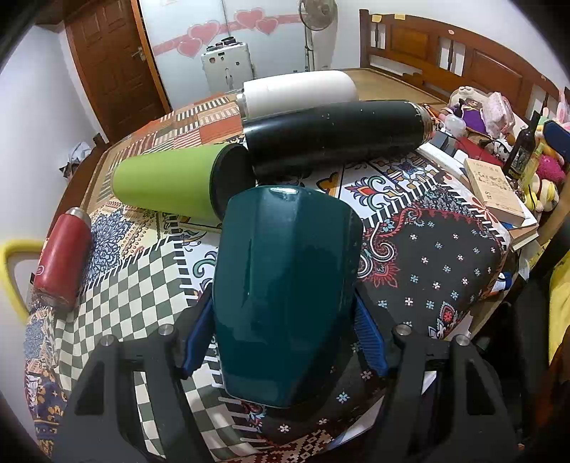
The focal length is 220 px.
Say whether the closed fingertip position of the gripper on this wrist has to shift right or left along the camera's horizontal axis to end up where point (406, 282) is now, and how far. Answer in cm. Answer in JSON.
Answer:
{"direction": "right", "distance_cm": 8.2}

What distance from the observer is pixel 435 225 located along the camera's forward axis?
0.512 ft

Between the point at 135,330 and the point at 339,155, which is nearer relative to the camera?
the point at 135,330

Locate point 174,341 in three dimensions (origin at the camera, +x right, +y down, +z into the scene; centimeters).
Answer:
(-4.1, 4.1, 6.5)

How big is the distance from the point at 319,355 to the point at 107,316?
7.45 inches

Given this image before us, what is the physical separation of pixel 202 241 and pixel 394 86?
1.36 metres

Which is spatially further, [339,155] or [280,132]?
[339,155]

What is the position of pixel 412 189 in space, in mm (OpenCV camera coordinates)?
(123, -39, 185)

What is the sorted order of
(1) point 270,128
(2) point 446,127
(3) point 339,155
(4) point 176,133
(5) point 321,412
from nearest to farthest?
(5) point 321,412 → (1) point 270,128 → (3) point 339,155 → (2) point 446,127 → (4) point 176,133

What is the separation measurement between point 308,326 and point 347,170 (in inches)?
6.82

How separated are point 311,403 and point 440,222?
172mm

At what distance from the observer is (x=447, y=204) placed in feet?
0.55

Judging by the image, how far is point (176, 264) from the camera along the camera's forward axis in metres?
0.17

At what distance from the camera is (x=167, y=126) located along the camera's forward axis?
33.88 inches

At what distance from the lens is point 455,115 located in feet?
1.39

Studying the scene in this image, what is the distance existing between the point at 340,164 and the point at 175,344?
0.20m

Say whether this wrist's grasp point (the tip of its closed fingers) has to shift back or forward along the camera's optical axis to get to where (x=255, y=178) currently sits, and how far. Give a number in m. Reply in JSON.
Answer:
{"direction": "forward", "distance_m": 0.061}

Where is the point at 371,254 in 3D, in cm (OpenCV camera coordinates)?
(6.1, 1.8, 14.7)

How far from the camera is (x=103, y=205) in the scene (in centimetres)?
25.3

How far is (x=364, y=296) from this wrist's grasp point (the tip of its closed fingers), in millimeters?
52

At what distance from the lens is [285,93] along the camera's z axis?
19.9 cm

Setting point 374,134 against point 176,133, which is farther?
point 176,133

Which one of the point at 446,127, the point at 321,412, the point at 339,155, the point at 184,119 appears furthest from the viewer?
the point at 184,119

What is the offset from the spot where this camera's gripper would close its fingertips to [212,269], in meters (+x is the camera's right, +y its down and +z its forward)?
(-0.055, -0.004, 0.027)

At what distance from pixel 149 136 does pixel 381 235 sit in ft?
3.60

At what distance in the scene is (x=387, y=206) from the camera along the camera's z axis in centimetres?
17.6

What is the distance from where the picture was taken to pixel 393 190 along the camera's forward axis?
0.614 ft
